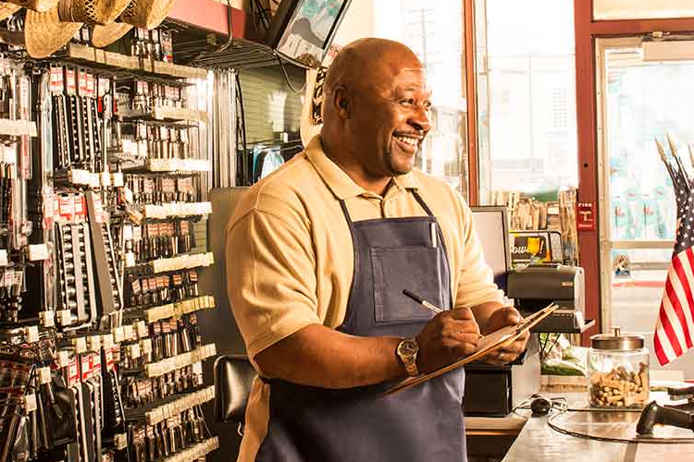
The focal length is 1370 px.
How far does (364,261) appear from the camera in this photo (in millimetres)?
2917

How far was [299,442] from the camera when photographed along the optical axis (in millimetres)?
2828

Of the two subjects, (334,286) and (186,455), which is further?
(186,455)

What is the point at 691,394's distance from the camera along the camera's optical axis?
174 inches

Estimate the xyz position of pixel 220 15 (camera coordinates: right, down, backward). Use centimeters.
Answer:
(-44, -76, -482)

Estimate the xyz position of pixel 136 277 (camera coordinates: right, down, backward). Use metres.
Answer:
(-0.69, 0.15, -4.43)

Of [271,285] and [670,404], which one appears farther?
[670,404]

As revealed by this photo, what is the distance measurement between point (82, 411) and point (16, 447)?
0.40 meters

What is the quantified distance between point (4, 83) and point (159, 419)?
1.43 m

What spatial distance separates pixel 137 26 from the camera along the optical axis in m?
3.92

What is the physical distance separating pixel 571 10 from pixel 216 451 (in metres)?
4.60

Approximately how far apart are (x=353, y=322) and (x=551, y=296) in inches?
94.5

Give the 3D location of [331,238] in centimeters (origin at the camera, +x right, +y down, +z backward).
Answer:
(-3, 2, -289)

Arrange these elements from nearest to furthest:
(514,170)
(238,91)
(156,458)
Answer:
(156,458) < (238,91) < (514,170)

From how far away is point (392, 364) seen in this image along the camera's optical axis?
2.71m

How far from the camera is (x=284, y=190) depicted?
9.40 ft

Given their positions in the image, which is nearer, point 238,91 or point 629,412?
point 629,412

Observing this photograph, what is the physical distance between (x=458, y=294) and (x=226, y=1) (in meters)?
2.20

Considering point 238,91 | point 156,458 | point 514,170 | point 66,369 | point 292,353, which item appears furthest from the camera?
point 514,170

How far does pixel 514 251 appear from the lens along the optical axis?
7.96 m

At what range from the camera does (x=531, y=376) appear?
16.0ft

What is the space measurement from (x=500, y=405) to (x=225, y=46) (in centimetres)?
170

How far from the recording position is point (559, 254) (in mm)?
7798
